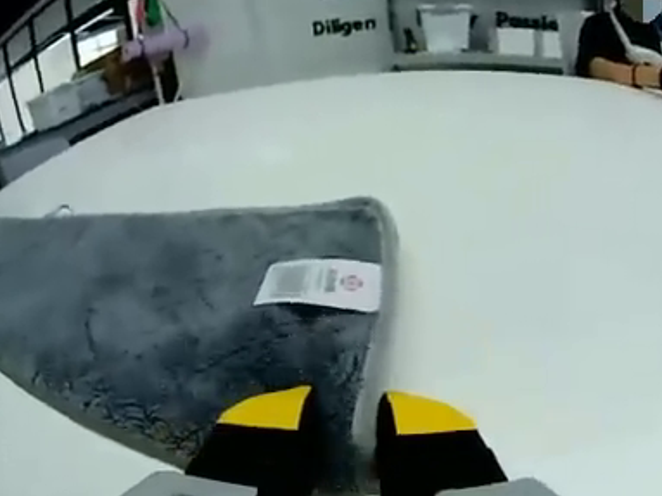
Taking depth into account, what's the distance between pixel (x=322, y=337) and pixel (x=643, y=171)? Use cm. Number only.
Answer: 32.3
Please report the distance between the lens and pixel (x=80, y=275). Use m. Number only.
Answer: 0.198
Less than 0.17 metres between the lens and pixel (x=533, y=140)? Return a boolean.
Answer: False
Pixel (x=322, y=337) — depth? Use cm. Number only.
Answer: 13.4
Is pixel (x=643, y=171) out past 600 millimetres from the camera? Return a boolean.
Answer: False
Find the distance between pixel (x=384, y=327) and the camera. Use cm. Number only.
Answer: 13.5
